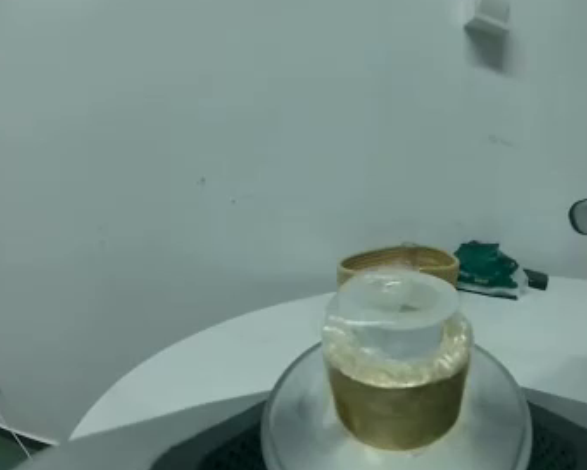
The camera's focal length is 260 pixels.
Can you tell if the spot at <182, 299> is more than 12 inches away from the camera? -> Yep.
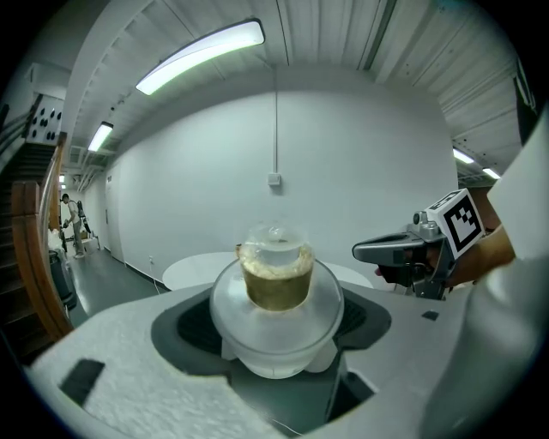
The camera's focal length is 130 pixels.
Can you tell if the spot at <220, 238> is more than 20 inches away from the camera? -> Yep.
